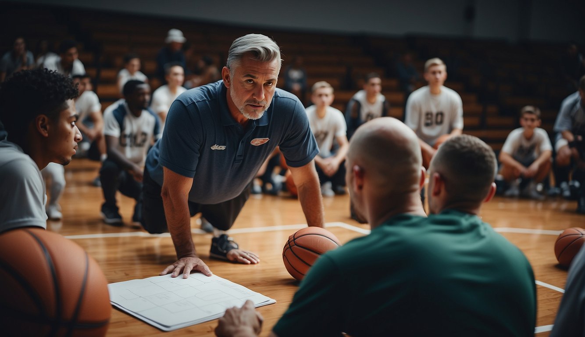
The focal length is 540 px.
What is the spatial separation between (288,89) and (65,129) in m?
8.10

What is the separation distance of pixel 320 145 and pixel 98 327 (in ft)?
16.3

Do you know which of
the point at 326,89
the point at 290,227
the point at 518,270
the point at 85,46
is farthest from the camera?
the point at 85,46

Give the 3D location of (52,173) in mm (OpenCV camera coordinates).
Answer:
(-2007, 46, 4516)

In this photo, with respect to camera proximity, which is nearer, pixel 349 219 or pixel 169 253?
pixel 169 253

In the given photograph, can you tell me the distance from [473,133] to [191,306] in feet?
30.9

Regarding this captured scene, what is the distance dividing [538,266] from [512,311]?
2344mm

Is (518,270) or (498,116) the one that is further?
(498,116)

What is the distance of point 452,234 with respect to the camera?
1.44m

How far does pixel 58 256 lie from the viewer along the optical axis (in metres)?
1.84

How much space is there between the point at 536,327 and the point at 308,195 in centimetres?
135

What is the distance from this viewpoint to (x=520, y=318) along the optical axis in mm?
1450

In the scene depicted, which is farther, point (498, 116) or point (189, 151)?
point (498, 116)

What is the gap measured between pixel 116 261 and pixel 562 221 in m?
4.11

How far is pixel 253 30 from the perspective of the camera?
12.4 m

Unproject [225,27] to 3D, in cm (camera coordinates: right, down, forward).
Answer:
(-152, -317, 1216)

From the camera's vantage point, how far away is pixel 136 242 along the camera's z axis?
3934 millimetres

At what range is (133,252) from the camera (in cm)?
360

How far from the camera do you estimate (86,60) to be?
31.3ft

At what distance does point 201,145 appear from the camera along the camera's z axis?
9.53 ft

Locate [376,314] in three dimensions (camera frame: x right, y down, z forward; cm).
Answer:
(22, 38, 142)

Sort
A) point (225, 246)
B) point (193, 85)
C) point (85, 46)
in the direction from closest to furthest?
1. point (225, 246)
2. point (193, 85)
3. point (85, 46)

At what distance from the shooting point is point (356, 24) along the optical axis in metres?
13.7
